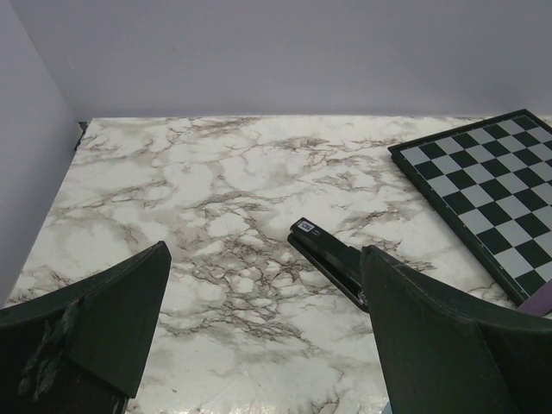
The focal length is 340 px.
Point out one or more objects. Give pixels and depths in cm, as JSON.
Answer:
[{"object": "marble table", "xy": [215, 181], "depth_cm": 53.8}]

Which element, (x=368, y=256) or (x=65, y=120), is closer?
(x=368, y=256)

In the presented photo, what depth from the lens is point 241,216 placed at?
0.498 metres

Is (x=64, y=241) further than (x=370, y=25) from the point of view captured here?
No

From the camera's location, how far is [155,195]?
0.518m

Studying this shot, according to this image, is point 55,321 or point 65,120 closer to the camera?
point 55,321

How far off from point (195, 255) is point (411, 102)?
1.608ft

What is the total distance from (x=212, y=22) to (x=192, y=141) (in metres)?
0.192

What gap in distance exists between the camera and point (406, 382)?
99 millimetres

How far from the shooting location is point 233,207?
0.507 m

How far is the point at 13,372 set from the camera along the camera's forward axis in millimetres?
62

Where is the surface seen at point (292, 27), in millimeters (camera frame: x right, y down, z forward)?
(23, -290, 529)

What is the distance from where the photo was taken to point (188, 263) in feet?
1.471

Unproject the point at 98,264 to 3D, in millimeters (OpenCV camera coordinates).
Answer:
(-238, 71, 444)

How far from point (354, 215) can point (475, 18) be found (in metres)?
0.368

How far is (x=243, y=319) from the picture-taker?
1.327 feet

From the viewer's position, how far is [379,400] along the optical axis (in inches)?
13.97

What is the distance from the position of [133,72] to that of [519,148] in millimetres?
675
